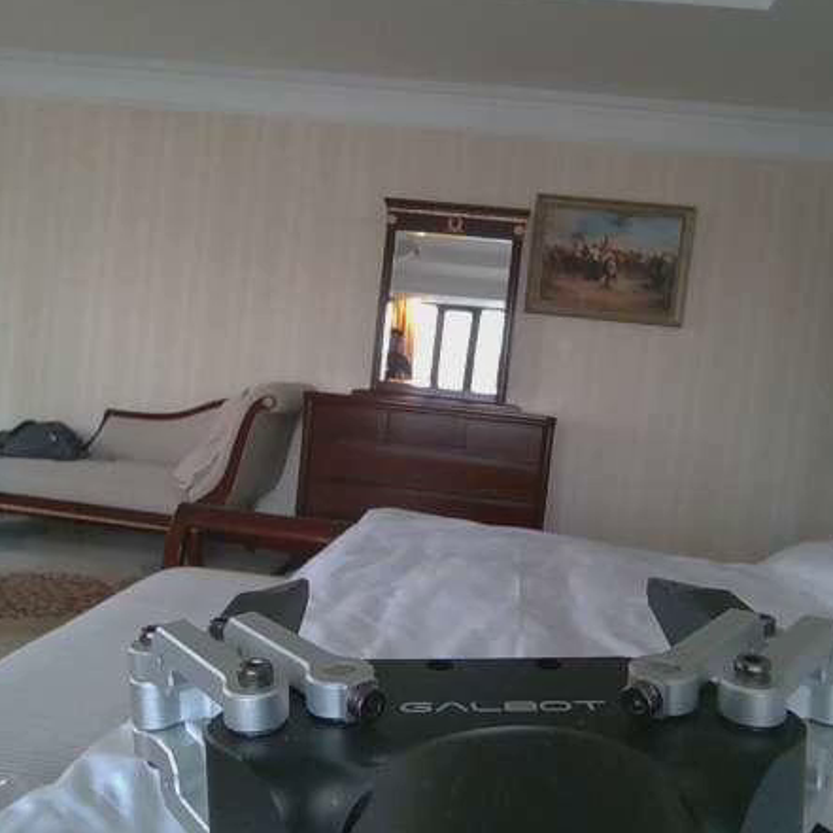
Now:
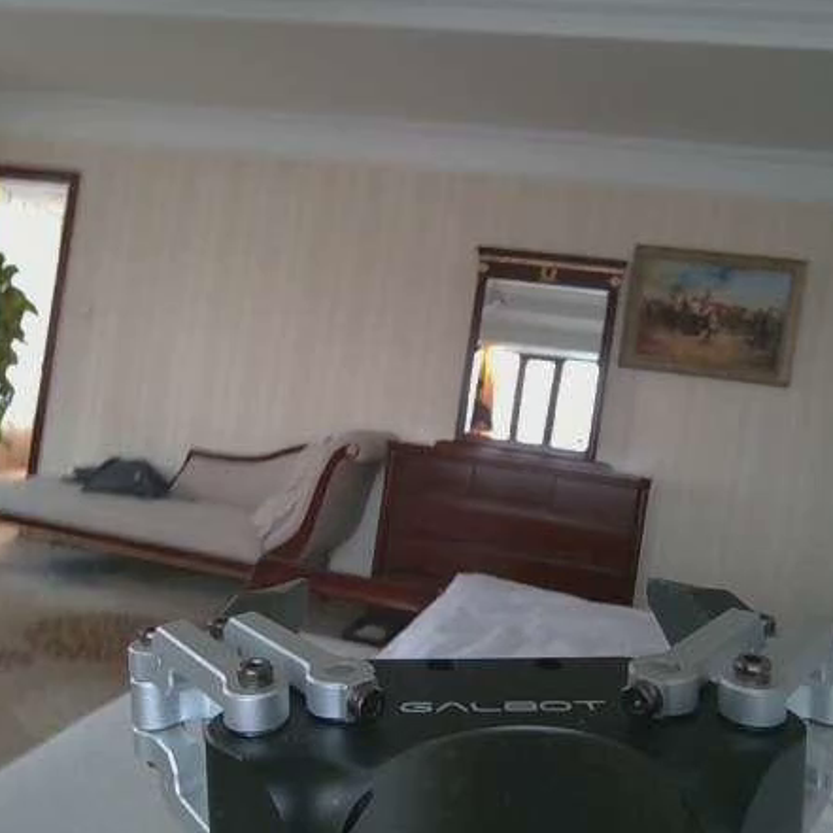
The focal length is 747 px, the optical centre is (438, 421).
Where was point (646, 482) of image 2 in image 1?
[552, 421]
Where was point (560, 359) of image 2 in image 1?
[475, 309]
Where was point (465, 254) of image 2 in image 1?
[373, 206]
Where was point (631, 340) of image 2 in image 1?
[536, 287]
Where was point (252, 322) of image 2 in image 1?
[162, 279]
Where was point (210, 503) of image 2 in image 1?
[130, 461]
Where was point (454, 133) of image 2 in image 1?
[357, 84]
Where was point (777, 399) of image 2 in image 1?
[671, 339]
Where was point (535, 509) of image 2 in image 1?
[449, 451]
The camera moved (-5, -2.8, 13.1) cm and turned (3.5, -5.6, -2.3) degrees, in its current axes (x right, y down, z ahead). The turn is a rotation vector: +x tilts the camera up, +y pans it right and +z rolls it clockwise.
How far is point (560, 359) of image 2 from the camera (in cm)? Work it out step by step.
Same point in image 1: (475, 309)
Lens distortion: small
With the camera's turn undone = (475, 309) rotated by (-3.5, 5.6, 2.3) degrees = (552, 357)
Shift in x = 552 - 560 = -8 px, too small to triangulate
Depth ~ 356.6 cm
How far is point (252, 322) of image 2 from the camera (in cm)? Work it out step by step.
Same point in image 1: (162, 279)
Lens distortion: small
With the camera's turn undone = (162, 279) rotated by (-3.5, 5.6, 2.3) degrees = (249, 320)
Shift in x = 249 - 252 = -3 px, too small to triangulate
Depth ~ 385.4 cm
